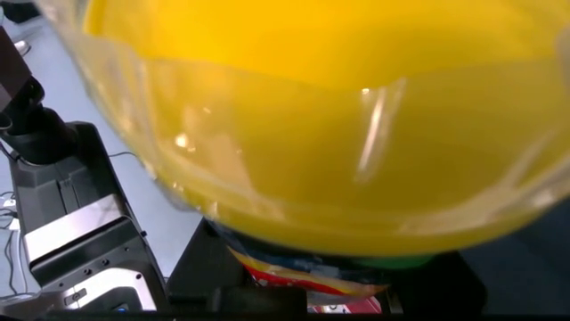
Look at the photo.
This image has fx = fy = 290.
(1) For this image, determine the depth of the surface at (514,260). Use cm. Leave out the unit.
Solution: 24.2
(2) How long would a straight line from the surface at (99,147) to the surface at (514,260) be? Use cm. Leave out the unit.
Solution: 63.7
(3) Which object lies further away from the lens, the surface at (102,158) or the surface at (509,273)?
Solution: surface at (102,158)
